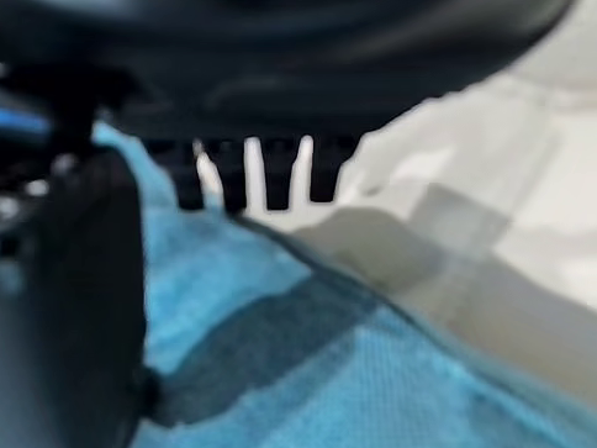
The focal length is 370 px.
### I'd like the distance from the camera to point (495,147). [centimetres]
About 17.0 centimetres

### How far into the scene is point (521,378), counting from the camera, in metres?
About 0.103 metres

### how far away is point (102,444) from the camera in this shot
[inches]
About 2.8 inches

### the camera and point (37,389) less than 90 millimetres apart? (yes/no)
Yes

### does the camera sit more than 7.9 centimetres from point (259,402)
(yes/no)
Yes

